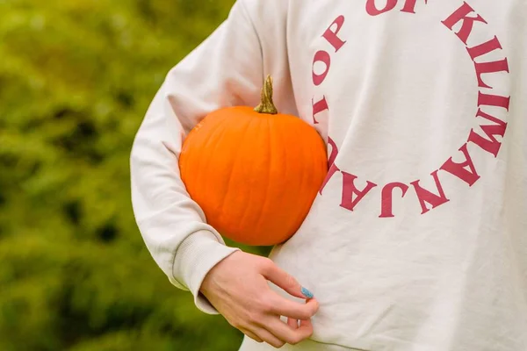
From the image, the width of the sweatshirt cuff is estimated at 0.098 m.
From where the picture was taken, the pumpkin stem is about 1.239 m away.
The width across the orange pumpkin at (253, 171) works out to 0.191 m.
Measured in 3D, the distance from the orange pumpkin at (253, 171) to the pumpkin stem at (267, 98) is 0.120 m.
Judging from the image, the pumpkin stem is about 0.051 m long.
